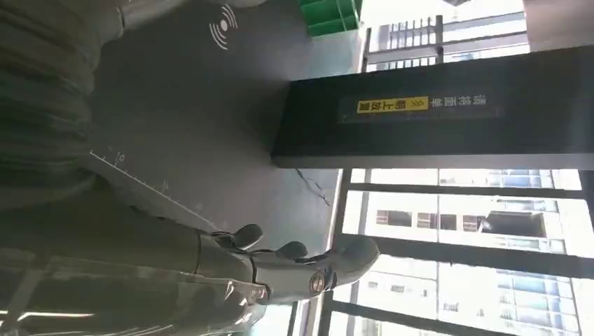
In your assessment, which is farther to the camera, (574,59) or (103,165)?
(574,59)

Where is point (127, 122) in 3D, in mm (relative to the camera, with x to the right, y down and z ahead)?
(-119, -34, 211)

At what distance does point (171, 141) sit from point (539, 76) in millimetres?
359

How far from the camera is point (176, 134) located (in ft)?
0.82

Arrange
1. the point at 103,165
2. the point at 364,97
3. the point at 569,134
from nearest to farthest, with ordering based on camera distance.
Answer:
the point at 103,165, the point at 569,134, the point at 364,97

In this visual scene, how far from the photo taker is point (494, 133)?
0.29 m

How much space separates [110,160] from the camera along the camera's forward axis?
20.0 centimetres

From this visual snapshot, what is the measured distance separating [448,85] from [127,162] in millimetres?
329

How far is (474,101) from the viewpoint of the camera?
1.046ft

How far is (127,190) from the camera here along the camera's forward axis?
21.2cm

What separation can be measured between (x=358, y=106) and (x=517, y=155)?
172 millimetres

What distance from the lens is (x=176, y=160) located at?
0.826 ft

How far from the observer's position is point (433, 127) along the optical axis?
32.3 centimetres

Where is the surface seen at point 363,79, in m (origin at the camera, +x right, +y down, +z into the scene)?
(0.086, -0.118, 0.391)

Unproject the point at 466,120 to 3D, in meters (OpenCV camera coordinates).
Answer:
(0.175, -0.051, 0.312)

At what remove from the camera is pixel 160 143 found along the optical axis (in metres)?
0.24

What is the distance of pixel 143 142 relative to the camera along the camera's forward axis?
22.2 centimetres

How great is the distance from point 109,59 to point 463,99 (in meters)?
0.33

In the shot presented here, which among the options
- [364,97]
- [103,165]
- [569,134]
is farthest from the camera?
[364,97]

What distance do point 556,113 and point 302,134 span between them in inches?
10.14

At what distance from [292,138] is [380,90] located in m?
0.12

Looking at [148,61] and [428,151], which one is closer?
[148,61]
